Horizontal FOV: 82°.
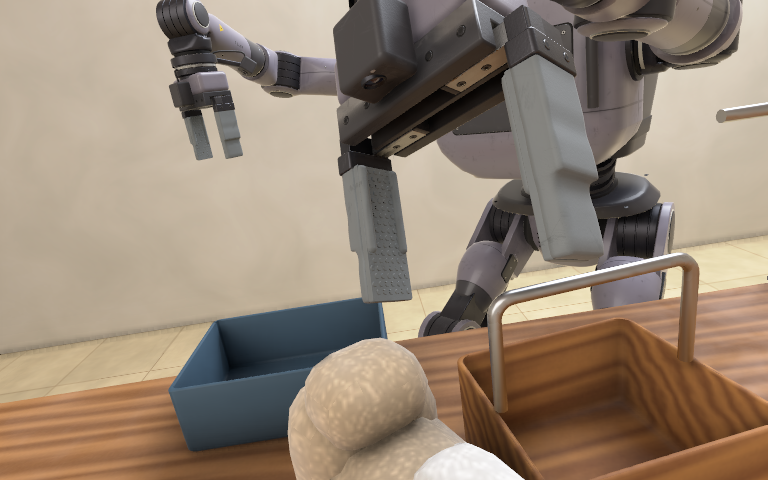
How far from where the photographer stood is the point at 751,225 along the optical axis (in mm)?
2145

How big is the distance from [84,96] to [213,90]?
4.974ft

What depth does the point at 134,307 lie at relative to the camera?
2088 millimetres

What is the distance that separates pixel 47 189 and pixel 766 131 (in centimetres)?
322.1

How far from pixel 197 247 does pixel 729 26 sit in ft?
6.492

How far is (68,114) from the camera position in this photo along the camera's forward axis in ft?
5.989

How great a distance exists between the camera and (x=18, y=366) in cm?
197.2

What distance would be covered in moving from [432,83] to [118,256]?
2.206m

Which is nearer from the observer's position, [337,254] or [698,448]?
[698,448]

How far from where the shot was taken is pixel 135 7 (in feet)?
5.663

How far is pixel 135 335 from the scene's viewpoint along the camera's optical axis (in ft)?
6.911

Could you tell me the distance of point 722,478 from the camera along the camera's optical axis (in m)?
0.158

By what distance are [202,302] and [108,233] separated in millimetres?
511

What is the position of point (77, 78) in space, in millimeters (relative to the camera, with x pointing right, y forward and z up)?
(-1245, 1788, 656)

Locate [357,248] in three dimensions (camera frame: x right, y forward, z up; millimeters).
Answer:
(-14, 234, -5)

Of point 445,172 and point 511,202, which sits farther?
point 445,172

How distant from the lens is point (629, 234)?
2.933 ft

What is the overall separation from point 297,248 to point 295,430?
1939 millimetres

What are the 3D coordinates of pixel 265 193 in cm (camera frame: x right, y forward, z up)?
(-52.9, 196.6, 20.8)

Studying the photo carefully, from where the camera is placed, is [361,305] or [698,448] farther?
[361,305]

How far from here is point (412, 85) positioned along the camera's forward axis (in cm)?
19.3

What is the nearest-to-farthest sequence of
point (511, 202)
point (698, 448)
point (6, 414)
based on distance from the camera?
1. point (698, 448)
2. point (6, 414)
3. point (511, 202)

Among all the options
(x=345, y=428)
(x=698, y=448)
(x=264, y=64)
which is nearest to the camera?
(x=345, y=428)
